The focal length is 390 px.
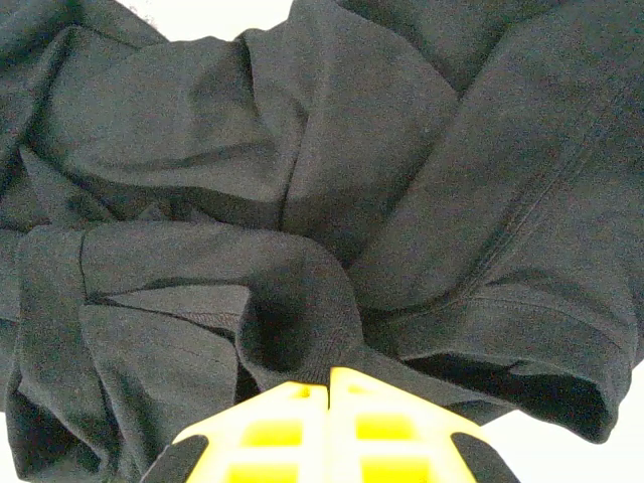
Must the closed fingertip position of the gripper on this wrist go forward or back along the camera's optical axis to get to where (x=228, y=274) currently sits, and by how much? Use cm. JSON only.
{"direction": "forward", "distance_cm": 8.7}

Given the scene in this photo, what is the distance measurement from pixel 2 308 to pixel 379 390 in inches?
11.10

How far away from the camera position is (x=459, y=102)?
0.582 ft

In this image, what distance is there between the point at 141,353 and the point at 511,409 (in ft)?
0.59

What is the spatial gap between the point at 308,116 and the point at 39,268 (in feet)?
0.52

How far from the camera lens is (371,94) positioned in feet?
0.58

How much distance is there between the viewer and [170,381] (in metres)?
0.19

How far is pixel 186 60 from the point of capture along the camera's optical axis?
21.7cm

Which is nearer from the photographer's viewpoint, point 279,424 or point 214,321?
point 279,424

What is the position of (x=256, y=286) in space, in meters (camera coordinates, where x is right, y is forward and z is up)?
(-0.030, 0.175, -0.020)

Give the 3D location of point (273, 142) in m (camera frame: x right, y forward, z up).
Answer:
(-0.027, 0.215, 0.054)

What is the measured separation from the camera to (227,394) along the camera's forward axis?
0.586 feet

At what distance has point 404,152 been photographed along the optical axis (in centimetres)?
18.6

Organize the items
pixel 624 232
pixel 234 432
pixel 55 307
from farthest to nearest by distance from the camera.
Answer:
1. pixel 55 307
2. pixel 624 232
3. pixel 234 432

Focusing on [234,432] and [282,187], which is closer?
[234,432]

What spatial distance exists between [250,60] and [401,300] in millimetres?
151

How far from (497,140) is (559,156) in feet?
0.09

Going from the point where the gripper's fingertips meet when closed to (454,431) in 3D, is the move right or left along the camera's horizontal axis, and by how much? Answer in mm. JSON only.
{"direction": "right", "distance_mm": 20}

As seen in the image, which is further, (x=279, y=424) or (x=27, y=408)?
(x=27, y=408)

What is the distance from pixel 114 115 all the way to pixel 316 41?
0.14m

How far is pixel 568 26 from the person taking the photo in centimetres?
16.4

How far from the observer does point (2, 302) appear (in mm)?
254

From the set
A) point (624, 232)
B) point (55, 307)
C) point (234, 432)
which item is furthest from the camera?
point (55, 307)

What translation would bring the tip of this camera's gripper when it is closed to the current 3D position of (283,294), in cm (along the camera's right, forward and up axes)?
(-1.8, 7.8, 1.3)

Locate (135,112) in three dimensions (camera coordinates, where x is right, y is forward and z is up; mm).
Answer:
(-112, 232, 77)

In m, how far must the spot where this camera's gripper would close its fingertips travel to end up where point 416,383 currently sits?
0.11

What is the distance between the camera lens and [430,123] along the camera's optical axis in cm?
18.1
